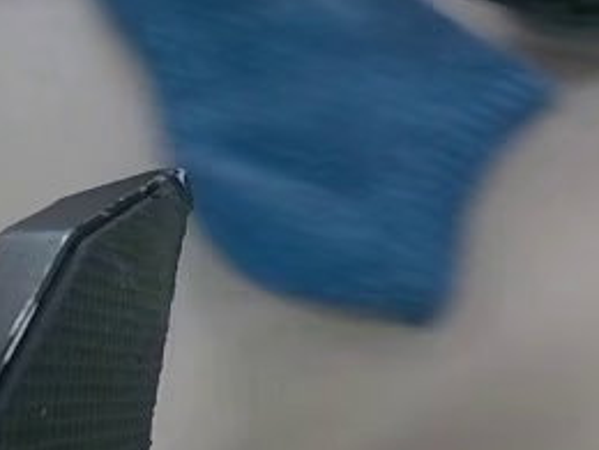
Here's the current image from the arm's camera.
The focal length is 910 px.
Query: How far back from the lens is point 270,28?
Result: Approximately 23.0 centimetres.
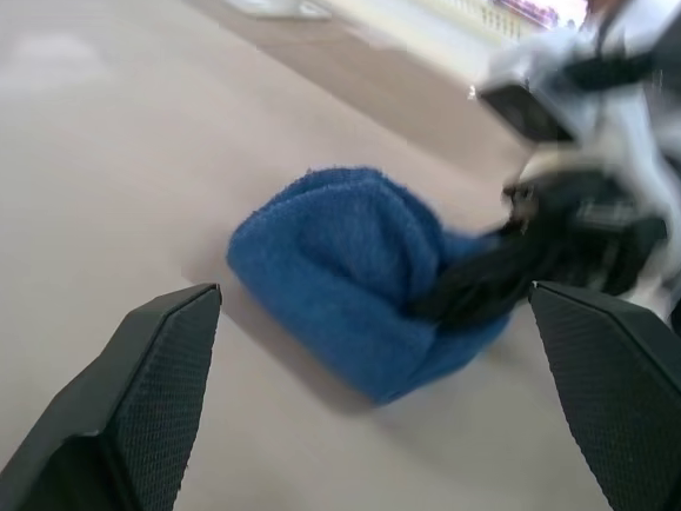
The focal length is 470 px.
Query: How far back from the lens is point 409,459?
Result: Approximately 14.7 centimetres.
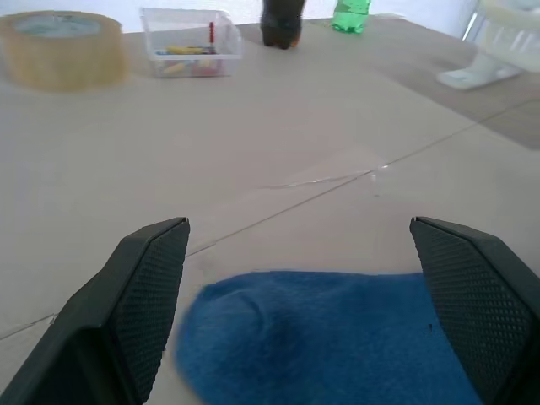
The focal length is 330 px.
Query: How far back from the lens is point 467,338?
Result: Approximately 7.4 centimetres.
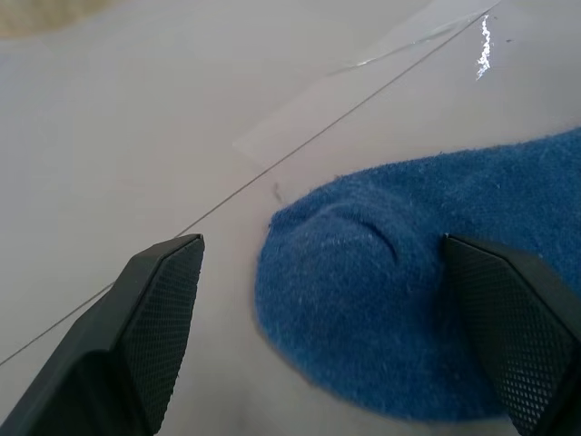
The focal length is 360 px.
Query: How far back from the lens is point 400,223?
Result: Approximately 9.7 centimetres.
